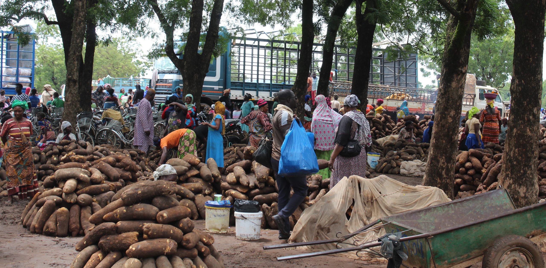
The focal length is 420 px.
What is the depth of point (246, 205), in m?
5.887
